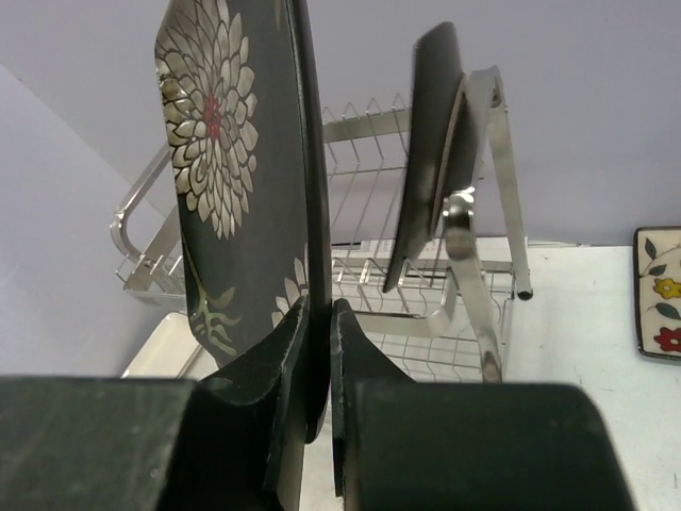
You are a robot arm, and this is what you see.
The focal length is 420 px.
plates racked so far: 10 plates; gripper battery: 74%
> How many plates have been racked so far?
10 plates
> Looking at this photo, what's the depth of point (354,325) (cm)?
11.4 centimeters.
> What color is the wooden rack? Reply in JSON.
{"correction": "the rack is metal, not wooden", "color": "silver"}
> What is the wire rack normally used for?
Holding and drying dishes
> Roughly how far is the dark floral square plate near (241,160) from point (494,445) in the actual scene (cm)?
18.4 centimeters.
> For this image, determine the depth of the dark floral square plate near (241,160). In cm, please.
19.4 centimeters.
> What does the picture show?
A gripper holds a dark plate with a flower design in front of a metal dish rack, with another dark plate in the rack and a floral-patterned item on the right.
